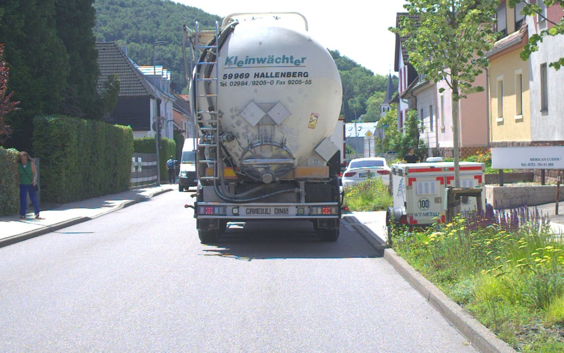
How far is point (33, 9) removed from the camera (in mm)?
41605

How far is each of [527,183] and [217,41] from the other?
21200 millimetres

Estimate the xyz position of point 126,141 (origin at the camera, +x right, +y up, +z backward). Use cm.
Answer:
(-635, 141, -4982)

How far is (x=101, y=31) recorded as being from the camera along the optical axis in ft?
163

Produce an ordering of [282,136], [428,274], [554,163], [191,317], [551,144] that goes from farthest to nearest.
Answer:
[551,144] → [554,163] → [282,136] → [428,274] → [191,317]

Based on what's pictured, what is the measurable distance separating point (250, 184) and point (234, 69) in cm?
189

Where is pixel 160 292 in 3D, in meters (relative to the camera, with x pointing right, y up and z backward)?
(-1.39, -1.32, -14.01)

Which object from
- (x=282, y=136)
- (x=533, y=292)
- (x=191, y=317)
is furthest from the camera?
(x=282, y=136)

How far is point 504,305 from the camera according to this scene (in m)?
11.2

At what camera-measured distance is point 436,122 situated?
228ft

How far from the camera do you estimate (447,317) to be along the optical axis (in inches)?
463

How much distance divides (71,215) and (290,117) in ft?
49.4

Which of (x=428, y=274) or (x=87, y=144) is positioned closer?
(x=428, y=274)

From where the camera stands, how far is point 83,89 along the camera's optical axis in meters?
44.9

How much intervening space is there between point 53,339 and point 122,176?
40024 mm

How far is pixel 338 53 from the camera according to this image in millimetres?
19502

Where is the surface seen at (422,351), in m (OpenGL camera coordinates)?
(1.12, -1.38, -9.71)

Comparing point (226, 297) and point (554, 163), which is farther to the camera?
point (554, 163)

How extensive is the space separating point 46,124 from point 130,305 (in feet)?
87.5

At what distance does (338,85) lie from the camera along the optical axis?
19372mm

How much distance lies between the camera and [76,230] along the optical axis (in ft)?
89.0

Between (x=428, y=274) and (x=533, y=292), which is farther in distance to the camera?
(x=428, y=274)

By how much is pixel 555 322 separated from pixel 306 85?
32.0ft
